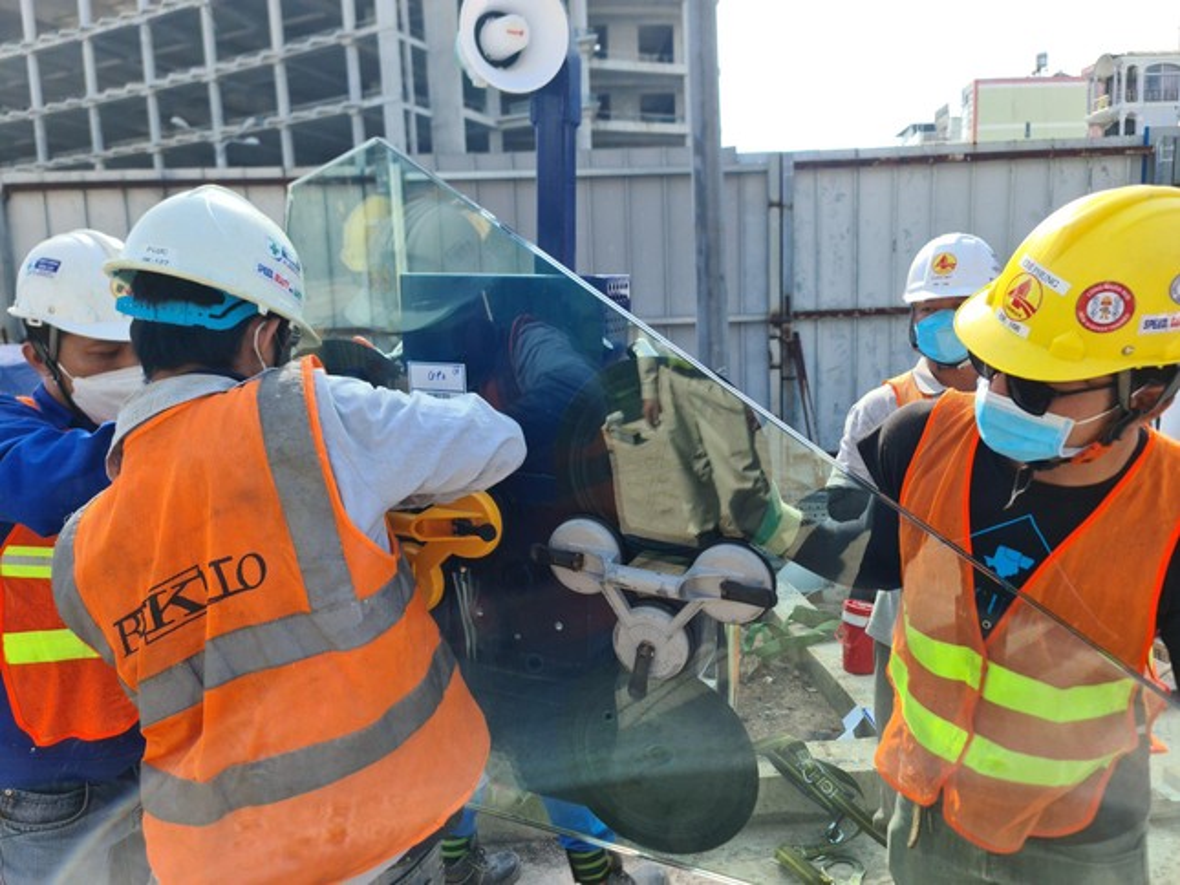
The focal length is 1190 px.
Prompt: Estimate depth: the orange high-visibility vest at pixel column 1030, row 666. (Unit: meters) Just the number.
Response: 1.376

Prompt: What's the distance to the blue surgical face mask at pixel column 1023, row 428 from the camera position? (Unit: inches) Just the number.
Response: 57.6

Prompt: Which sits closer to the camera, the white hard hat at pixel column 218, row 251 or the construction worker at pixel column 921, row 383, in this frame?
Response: white hard hat

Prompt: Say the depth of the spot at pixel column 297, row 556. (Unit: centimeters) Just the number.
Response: 135.0

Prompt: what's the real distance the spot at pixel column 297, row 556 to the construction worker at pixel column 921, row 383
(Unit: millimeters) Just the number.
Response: 1589

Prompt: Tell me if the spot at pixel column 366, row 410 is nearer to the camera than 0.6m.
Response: nope

